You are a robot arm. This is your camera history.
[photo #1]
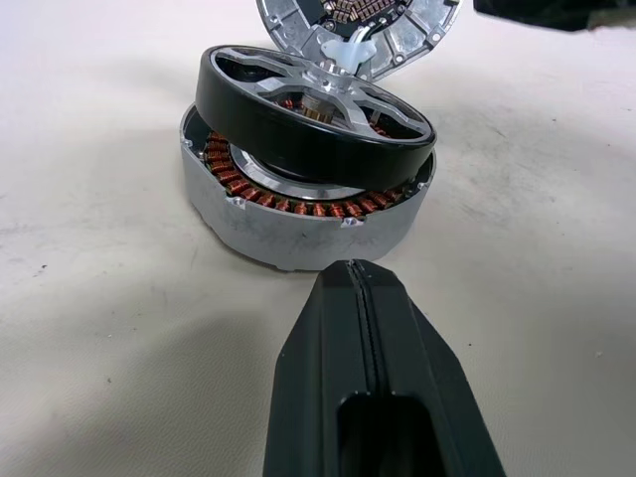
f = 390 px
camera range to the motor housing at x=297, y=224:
11.2 cm
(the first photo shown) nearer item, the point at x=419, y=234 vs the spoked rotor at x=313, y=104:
the spoked rotor at x=313, y=104
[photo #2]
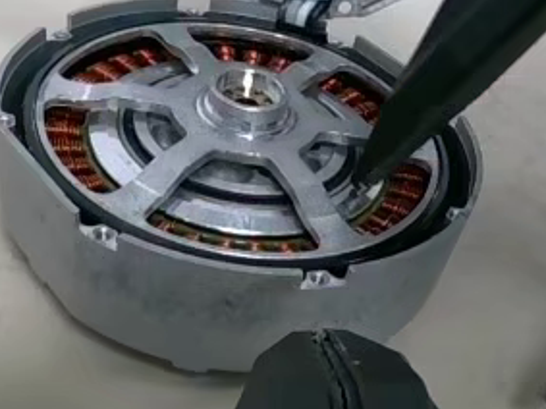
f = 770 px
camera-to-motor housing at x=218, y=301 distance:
11.9 cm
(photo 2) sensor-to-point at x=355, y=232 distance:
13.0 cm
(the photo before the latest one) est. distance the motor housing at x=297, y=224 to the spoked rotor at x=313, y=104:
4.4 cm
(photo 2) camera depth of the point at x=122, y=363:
13.0 cm
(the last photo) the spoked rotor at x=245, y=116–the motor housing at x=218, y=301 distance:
4.0 cm
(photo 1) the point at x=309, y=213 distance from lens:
12.1 cm
